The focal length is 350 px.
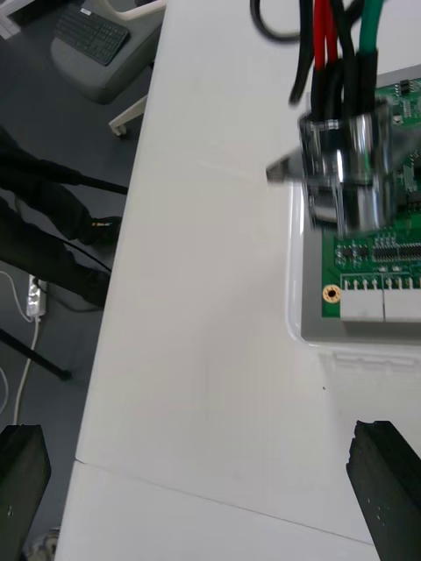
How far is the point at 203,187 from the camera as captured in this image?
41.4 centimetres

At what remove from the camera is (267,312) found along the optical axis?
334 millimetres

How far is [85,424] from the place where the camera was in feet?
1.224

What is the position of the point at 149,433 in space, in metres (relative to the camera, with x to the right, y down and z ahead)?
(-0.058, 0.154, 0.341)

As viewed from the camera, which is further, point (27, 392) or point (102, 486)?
point (27, 392)

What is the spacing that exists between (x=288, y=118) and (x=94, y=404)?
0.392 metres

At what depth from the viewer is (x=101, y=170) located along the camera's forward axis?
1459mm

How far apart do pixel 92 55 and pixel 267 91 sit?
0.910 m

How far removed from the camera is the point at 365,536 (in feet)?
0.813

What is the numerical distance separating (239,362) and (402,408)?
0.455ft

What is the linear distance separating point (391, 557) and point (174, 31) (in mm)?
657

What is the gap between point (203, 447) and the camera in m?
0.316

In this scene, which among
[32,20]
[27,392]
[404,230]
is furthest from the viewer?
[32,20]

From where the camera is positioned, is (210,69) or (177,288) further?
(210,69)

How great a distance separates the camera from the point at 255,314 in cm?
33.9

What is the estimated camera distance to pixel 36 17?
222.0cm

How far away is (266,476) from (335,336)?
0.601 ft

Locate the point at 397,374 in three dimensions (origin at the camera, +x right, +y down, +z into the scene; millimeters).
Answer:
(152, 76, 272)

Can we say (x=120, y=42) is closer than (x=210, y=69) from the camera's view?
No

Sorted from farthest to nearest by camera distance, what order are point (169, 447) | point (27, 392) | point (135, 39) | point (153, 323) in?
point (27, 392)
point (135, 39)
point (153, 323)
point (169, 447)

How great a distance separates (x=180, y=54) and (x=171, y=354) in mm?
448

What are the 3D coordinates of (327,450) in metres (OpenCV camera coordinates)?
(0.097, 0.138, 0.275)

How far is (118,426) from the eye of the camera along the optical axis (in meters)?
0.357
